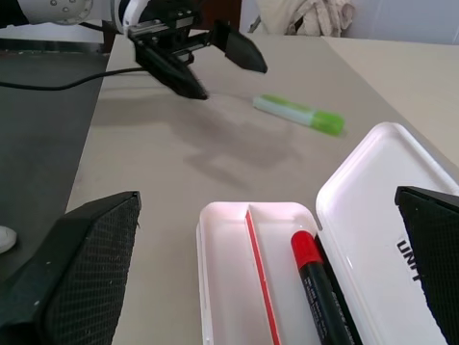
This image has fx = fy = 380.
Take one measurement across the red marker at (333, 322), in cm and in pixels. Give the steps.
True size: about 1.7 cm
Edges: (317, 329), (344, 318)
Size in pixels = sqrt((344 - 317)^2 + (329 - 318)^2) = 29 px
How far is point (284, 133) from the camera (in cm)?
43.5
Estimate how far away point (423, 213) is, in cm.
9.0
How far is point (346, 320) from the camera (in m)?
0.230
